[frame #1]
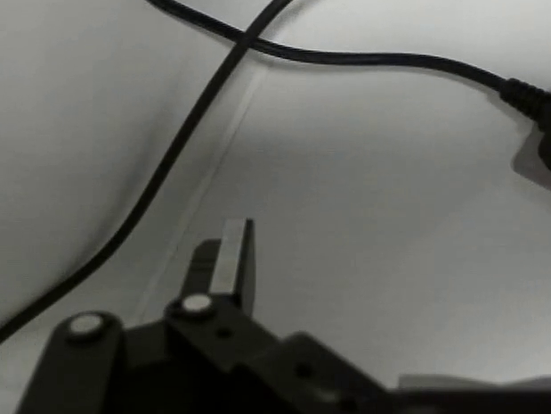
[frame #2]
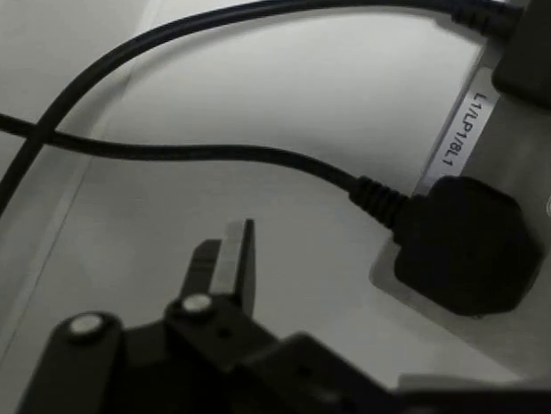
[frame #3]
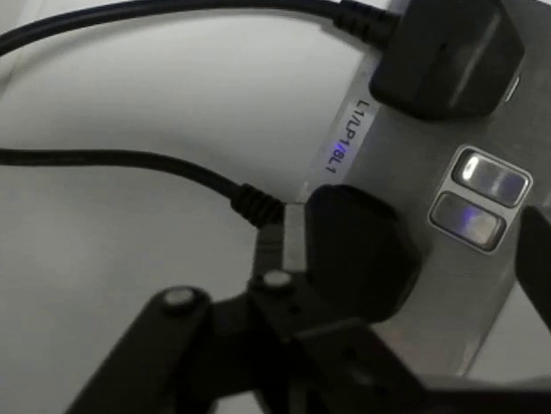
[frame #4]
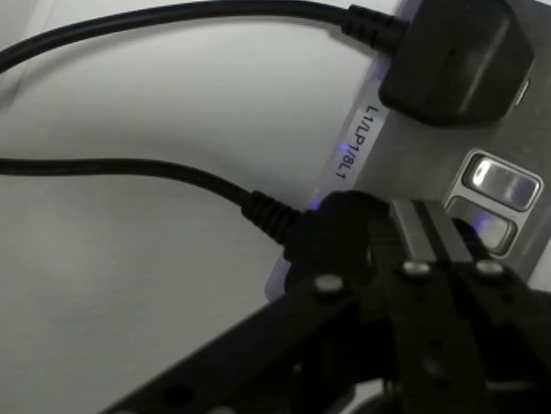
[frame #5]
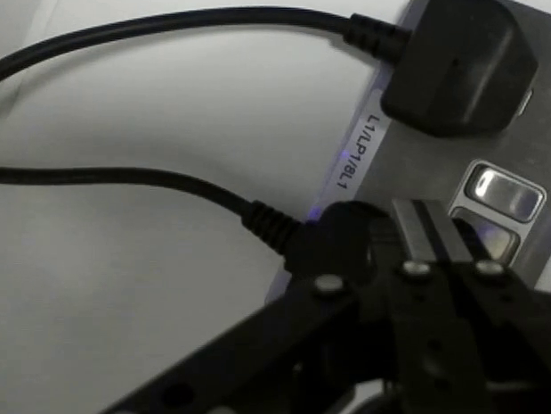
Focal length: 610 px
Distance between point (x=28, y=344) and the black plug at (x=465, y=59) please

23.4 centimeters

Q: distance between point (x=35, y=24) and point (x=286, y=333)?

23.9 centimeters

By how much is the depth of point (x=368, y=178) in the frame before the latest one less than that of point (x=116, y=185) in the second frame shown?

8.1 centimeters

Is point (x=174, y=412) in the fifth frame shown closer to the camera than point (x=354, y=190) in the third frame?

yes

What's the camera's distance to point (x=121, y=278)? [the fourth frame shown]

27.9 centimeters

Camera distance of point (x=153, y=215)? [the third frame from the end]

27.0 centimeters

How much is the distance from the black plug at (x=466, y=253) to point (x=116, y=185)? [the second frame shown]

18.1 centimeters

